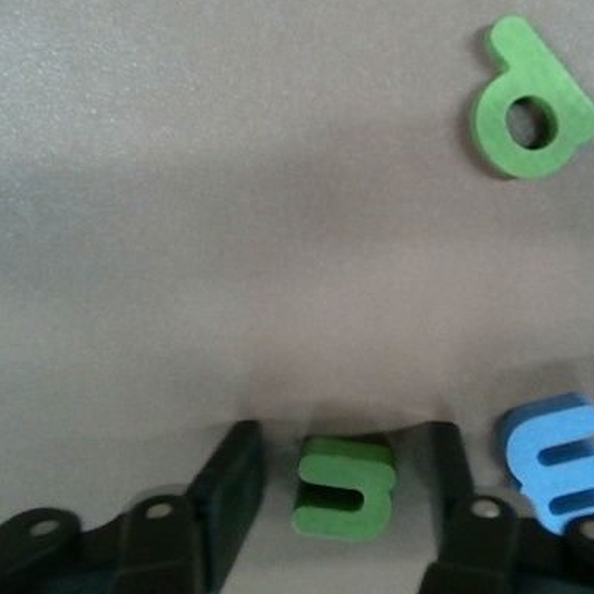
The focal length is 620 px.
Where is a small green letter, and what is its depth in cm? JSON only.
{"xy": [342, 488], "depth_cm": 15.5}
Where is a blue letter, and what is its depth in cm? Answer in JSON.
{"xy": [553, 456], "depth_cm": 15.0}
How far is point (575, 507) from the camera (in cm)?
15.1
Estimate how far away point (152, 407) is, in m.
0.15
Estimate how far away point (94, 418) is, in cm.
15.2
